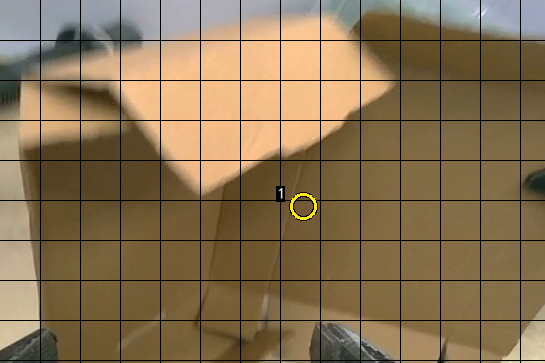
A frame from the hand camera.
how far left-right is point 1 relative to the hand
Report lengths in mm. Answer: Should be 81 mm to the right.
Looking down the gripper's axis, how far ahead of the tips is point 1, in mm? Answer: Roughly 243 mm ahead of the tips.
